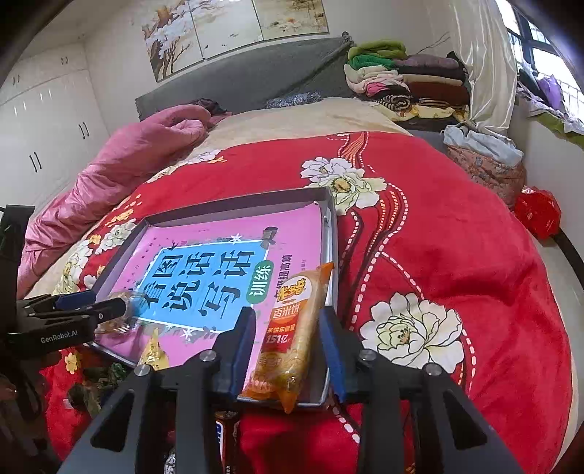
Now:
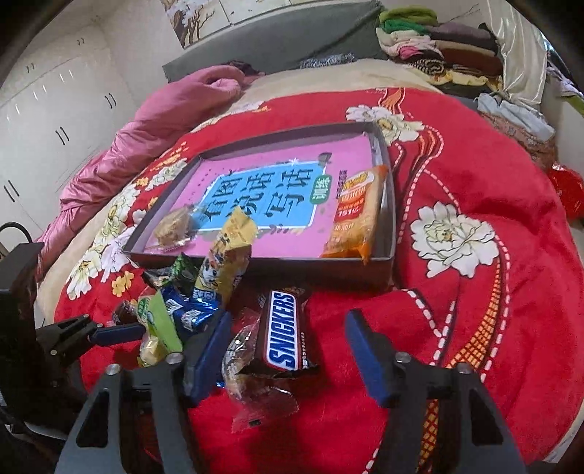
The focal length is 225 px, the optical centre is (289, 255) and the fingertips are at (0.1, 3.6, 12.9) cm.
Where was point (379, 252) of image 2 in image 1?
[310, 392]
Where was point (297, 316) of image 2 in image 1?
[224, 449]
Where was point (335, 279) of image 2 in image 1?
[266, 407]
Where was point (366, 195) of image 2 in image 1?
[298, 318]
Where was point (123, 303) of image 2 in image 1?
[74, 385]
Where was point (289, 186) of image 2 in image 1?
[226, 275]
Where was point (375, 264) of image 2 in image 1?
[303, 408]
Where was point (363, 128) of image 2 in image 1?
[315, 196]
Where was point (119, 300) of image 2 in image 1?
[71, 379]
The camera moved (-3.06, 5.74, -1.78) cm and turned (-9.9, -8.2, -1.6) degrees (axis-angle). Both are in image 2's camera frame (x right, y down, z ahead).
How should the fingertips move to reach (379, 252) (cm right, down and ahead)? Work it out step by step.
Same point in image 1: (310, 392)
Lens distortion: too large to triangulate
Depth by eye ≈ 13.0 cm
Right of the camera ≈ 5.5 cm
Down from the camera ≈ -0.2 cm
From the fingertips = (right, down, depth) − fingertips = (5.5, -0.2, 13.0) − (0.1, 3.6, 12.9) = (5.4, -3.8, 0.1) cm
Would closing now pinch that exact spot? no
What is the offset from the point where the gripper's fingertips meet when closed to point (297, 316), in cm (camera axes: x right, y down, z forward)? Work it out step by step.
Same point in image 1: (224, 449)
Lens distortion: too large to triangulate
Depth by eye ≈ 12.9 cm
Right of the camera = (x − centre x) × depth / focal length = (297 − 289) × 12.9 / 225 = 0.5 cm
Down from the camera = (y − centre y) × depth / focal length = (316 − 255) × 12.9 / 225 = 3.5 cm
From the fingertips = (right, down, depth) − fingertips = (0.5, 3.5, 12.9) − (0.1, 3.6, 12.9) = (0.4, -0.1, 0.0) cm
Would closing now pinch that exact spot? yes
